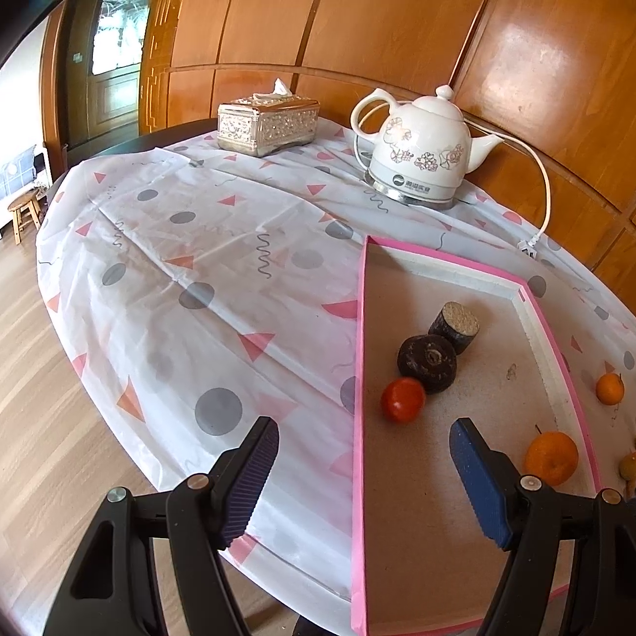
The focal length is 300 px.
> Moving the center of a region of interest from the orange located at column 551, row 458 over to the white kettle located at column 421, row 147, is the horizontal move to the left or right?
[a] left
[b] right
[a]
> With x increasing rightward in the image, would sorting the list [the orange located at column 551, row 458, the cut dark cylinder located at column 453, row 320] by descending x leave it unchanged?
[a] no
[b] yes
[b]
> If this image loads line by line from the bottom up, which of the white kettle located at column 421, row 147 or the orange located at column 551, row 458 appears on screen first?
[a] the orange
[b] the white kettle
[a]
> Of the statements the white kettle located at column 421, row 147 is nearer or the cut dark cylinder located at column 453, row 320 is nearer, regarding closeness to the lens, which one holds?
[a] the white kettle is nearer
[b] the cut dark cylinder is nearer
[b]
